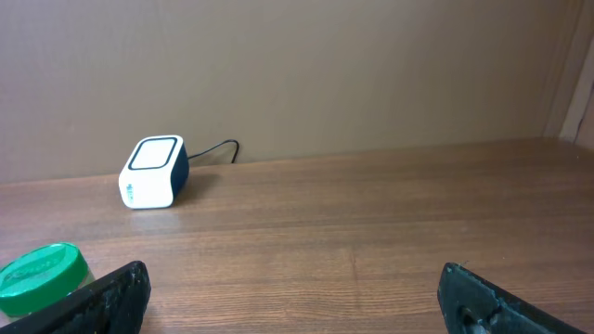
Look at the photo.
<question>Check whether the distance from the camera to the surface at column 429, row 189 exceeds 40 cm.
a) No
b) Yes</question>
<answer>b</answer>
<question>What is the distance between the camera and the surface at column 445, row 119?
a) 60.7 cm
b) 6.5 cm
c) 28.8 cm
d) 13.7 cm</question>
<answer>a</answer>
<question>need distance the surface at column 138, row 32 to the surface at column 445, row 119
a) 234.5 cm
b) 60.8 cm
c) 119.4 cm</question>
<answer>b</answer>
